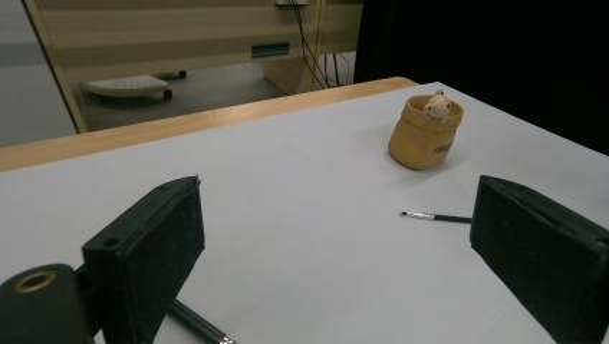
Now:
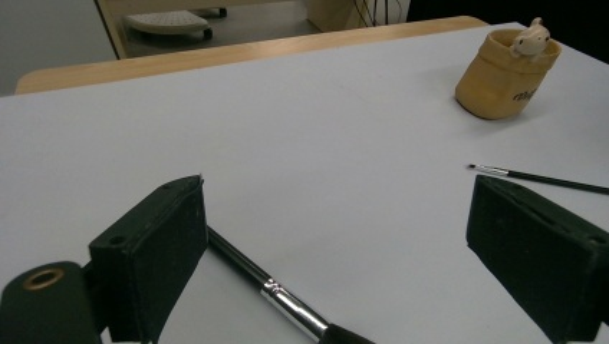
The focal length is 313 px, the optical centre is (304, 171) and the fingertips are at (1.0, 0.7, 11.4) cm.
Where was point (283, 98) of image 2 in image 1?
[237, 163]
